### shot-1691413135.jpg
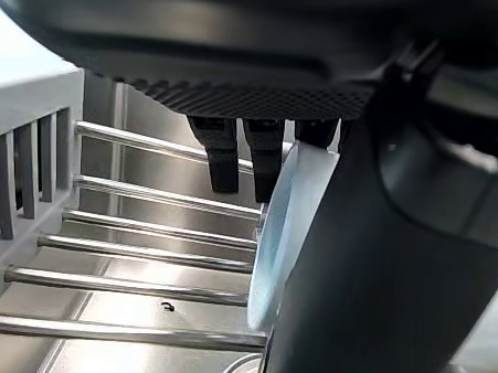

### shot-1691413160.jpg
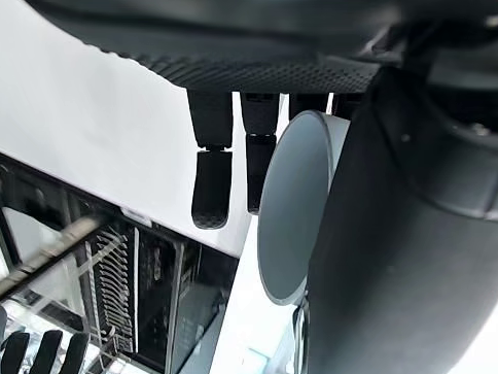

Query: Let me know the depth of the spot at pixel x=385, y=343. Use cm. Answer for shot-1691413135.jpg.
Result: Roughly 5.7 cm.
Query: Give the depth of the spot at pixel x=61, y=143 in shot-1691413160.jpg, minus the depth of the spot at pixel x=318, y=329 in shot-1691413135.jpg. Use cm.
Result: 48.1 cm.
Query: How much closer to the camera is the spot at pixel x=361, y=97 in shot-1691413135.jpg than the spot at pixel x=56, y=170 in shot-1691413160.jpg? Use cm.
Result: 51.9 cm.
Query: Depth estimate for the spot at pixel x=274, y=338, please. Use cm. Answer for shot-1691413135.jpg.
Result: Roughly 7.6 cm.
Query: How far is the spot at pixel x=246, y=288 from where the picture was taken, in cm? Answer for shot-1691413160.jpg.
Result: Roughly 49.8 cm.
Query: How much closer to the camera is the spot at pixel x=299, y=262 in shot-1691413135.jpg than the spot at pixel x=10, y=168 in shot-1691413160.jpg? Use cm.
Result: 57.7 cm.
